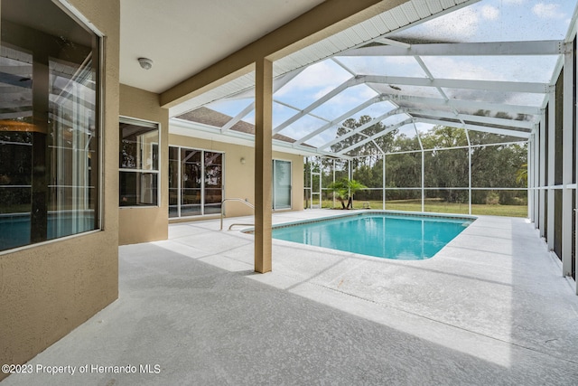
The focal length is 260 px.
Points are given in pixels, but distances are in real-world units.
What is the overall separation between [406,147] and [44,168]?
563 inches

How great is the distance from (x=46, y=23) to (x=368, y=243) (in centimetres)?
634

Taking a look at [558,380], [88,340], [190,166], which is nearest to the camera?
[558,380]

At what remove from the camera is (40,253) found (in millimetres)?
1683

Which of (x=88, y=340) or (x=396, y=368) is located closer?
(x=396, y=368)

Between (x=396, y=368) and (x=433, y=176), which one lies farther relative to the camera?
(x=433, y=176)

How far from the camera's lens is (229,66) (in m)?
3.57

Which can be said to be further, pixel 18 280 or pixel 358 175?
pixel 358 175

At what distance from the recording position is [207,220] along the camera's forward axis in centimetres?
884

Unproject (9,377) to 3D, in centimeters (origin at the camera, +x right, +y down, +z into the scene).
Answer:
(-152, 100, 143)

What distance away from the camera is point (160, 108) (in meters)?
5.12

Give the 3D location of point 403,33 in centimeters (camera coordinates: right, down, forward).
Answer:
(180, -251, 414)

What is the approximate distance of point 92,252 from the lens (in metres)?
2.16

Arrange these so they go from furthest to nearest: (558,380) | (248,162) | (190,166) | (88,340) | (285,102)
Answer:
(248,162) → (190,166) → (285,102) → (88,340) → (558,380)

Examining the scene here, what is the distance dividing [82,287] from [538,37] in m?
5.65

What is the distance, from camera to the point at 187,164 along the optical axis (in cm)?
841

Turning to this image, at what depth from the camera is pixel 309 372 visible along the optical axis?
4.87ft

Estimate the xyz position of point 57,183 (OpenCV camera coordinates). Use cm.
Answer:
(-180, -7, 204)

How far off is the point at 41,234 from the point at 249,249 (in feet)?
10.1

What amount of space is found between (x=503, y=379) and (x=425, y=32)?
444 centimetres

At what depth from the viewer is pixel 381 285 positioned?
2871 mm

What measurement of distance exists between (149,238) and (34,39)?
394 centimetres

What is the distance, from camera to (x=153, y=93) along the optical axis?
5.03 m
